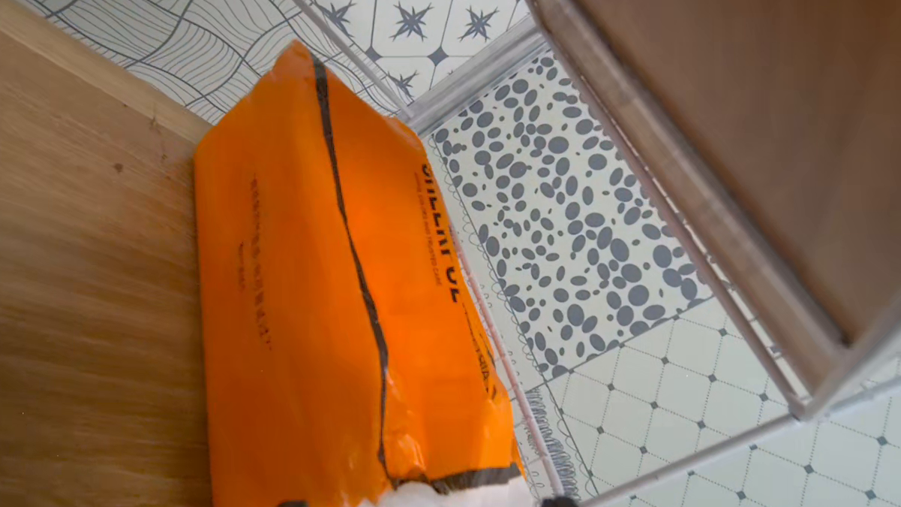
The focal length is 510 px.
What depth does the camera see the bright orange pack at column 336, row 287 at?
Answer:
0.138 m
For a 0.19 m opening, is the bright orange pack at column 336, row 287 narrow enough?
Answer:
yep
